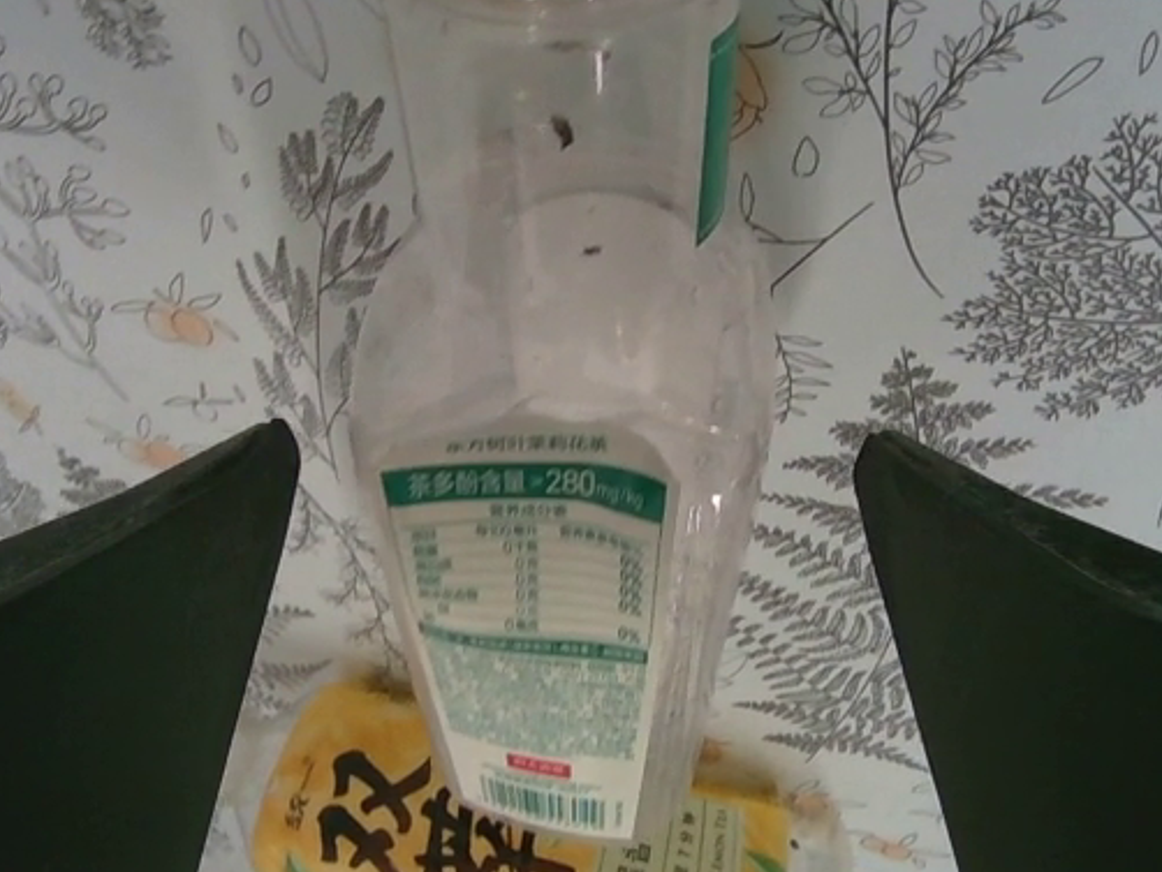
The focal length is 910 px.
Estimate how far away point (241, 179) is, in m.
0.18
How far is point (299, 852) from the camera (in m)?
0.26
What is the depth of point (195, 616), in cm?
11.1
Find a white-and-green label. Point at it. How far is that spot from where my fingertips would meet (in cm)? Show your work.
Where the fingertips would meet: pixel (572, 444), depth ≈ 14.9 cm
White-and-green label: pixel (521, 655), depth ≈ 14.7 cm
Forward = object depth - fingertip depth = 14.7 - 14.9 = -0.2 cm
Right of the fingertips ≈ -0.8 cm
Down from the fingertips ≈ 3.4 cm
Straight-line distance = √(forward² + right² + down²) = √((-0.2)² + (-0.8)² + 3.4²) = 3.5 cm
